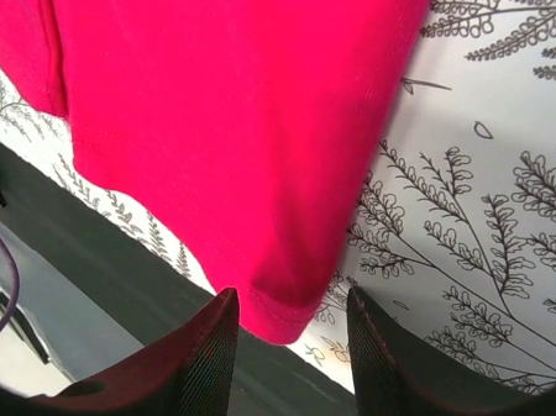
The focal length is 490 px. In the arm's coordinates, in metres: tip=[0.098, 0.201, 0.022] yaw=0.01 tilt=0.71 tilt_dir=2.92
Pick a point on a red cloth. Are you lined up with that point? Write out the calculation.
Red cloth: pixel (235, 62)
Spot straight below the gripper: (293, 296)
Offset right in the image ~ -0.020 m
Offset up in the image ~ 0.066 m
Image right, in the arm's axes = (cos(yaw), sin(yaw)) = (cos(0.01), sin(0.01)) = (1.000, 0.010)
Image up, in the arm's axes = (-sin(yaw), cos(yaw)) = (-0.010, 1.000)
Move = offset right * image right + offset up * image up = -0.020 * (1.000, 0.010) + 0.066 * (-0.010, 1.000) = (-0.021, 0.066) m
Target = tip + move = (0.098, 0.201) + (-0.021, 0.066) = (0.077, 0.267) m
Length of the move = sqrt((-0.021)**2 + 0.066**2) = 0.069 m
Lined up (within 0.02 m)? 0.069 >= 0.02, so no
